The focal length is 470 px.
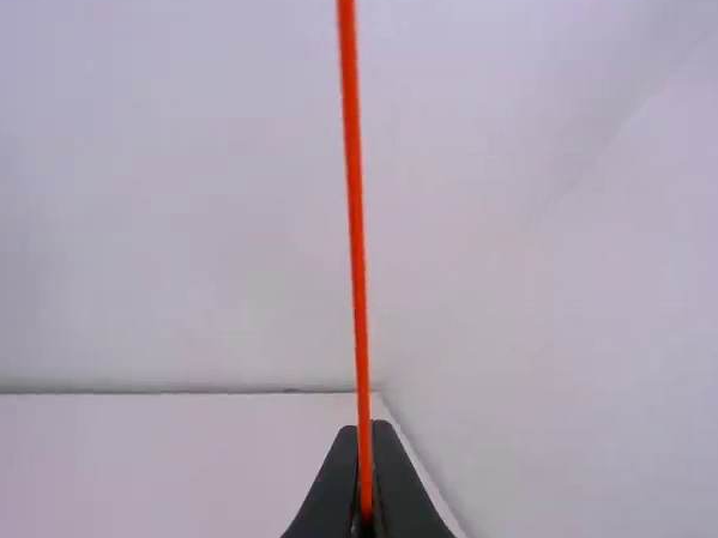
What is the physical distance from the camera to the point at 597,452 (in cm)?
70.4

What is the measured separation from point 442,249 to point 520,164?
177 mm

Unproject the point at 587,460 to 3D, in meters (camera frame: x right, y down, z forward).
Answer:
(0.352, 0.295, 0.709)

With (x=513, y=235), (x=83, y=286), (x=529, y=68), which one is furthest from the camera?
(x=513, y=235)

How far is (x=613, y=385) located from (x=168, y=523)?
2.082ft

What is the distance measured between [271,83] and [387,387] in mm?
695

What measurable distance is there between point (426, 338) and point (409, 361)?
61mm

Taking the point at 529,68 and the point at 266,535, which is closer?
the point at 266,535

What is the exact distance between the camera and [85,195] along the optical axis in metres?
0.419

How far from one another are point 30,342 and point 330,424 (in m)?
0.465

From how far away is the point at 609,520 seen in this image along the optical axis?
26.57 inches

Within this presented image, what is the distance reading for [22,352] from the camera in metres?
0.489

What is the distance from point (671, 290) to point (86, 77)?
76.1 cm

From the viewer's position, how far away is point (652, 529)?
640 mm

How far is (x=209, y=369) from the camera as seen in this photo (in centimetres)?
66.3

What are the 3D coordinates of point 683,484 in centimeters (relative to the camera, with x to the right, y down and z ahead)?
(44.4, 29.5, 62.8)

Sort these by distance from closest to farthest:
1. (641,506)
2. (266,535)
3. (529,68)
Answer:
1. (266,535)
2. (529,68)
3. (641,506)

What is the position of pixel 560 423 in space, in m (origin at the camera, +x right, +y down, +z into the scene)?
(0.324, 0.249, 0.746)

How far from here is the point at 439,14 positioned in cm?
47.6

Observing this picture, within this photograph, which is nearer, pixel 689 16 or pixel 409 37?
pixel 409 37

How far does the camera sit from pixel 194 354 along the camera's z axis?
2.059 ft

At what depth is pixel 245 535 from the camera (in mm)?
538

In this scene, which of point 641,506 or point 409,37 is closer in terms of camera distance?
point 409,37
